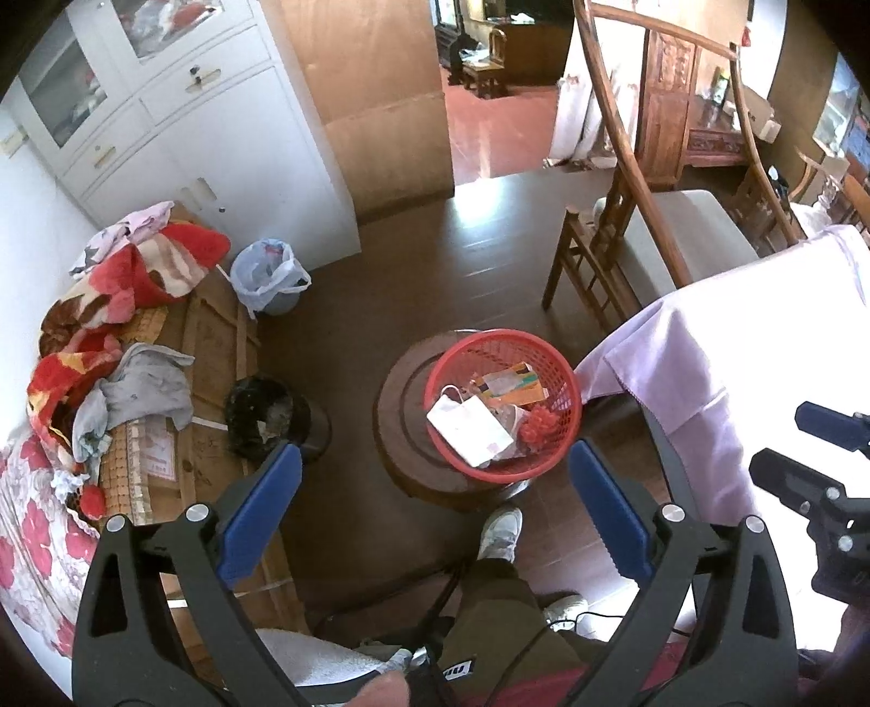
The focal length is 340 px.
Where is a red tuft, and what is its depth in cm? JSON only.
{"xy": [541, 425], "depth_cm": 45.3}
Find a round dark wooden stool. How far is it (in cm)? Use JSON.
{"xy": [403, 414], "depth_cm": 62.3}
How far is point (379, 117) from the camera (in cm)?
114.9
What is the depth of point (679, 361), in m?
0.237
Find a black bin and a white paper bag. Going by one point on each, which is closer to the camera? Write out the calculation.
Black bin: pixel (261, 414), depth ≈ 95.3 cm
White paper bag: pixel (471, 430), depth ≈ 43.1 cm
Depths: 43.1 < 95.3
Answer: white paper bag
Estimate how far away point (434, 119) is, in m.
1.227
